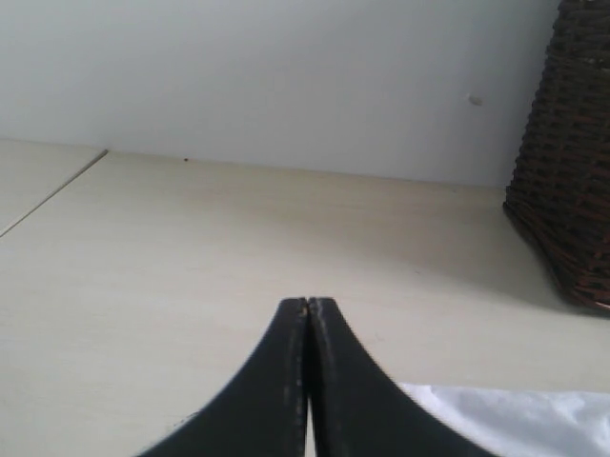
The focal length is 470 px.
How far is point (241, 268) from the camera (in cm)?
46.6
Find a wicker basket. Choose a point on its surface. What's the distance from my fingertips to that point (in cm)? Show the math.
Where the fingertips would meet: pixel (309, 332), depth ≈ 12.0 cm
Wicker basket: pixel (558, 192), depth ≈ 48.3 cm
Ahead = object depth - fingertip depth = 48.3 - 12.0 = 36.3 cm
Right of the fingertips ≈ 25.8 cm
Down from the fingertips ≈ -4.6 cm
Total distance = √(ahead² + right² + down²) = √(36.3² + 25.8² + (-4.6)²) = 44.8 cm
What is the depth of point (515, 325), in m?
0.416
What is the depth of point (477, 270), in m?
0.487
